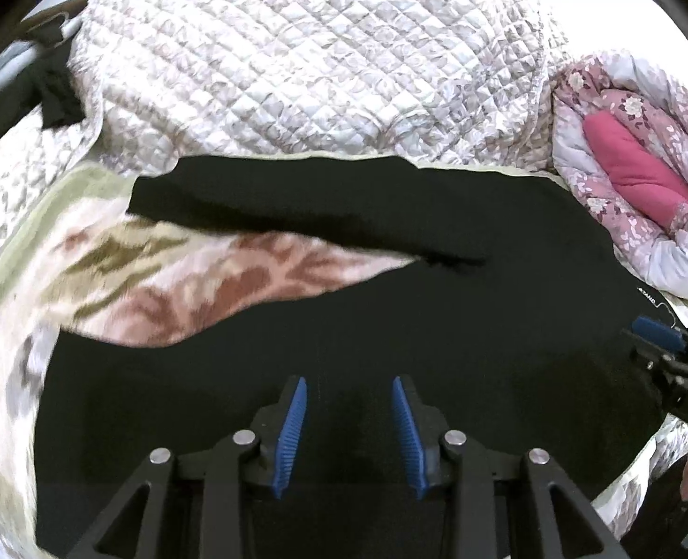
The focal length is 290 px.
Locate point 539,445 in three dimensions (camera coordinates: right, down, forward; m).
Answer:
(0.119, 0.097, 0.123)

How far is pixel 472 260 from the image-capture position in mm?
227

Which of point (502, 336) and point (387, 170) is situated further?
point (387, 170)

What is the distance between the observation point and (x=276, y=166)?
32.4 centimetres

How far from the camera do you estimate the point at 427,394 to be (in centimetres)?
15.0

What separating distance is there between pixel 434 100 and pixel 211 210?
0.365 m

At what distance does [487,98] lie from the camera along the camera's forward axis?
0.393 m

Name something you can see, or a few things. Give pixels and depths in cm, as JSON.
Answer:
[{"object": "quilted coverlet", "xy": [305, 69], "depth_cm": 34.5}, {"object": "patterned plush blanket", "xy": [173, 285], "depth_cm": 21.4}]

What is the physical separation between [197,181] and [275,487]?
282mm

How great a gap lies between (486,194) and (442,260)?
0.148 metres

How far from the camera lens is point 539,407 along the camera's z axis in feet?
0.459

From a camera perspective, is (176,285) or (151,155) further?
(151,155)

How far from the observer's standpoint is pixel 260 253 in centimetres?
23.2

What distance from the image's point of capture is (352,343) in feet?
0.568

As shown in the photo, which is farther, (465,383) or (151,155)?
(151,155)

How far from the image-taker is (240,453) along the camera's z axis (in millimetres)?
63

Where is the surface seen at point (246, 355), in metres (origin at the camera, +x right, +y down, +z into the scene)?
(-0.059, 0.045, 0.163)

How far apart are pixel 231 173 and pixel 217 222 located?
72mm
